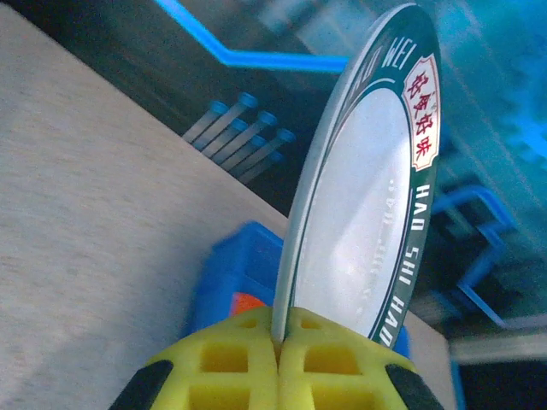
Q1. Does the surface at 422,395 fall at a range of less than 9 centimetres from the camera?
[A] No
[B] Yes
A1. [B] Yes

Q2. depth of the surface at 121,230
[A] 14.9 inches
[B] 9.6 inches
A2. [A] 14.9 inches

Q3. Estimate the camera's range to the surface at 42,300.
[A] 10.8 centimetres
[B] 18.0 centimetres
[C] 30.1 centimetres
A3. [C] 30.1 centimetres

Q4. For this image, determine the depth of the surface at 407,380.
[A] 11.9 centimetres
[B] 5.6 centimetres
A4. [B] 5.6 centimetres

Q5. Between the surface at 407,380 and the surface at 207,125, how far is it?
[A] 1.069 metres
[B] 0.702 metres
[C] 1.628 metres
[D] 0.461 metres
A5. [D] 0.461 metres

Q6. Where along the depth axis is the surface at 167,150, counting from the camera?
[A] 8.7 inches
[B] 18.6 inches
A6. [B] 18.6 inches

